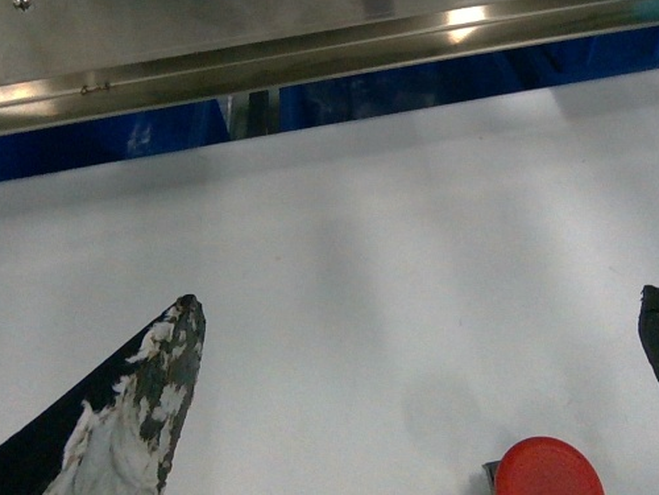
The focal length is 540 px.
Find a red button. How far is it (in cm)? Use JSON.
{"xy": [542, 465], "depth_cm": 18.9}
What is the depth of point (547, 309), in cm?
29.6
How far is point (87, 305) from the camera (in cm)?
31.9
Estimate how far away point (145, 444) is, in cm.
7.7
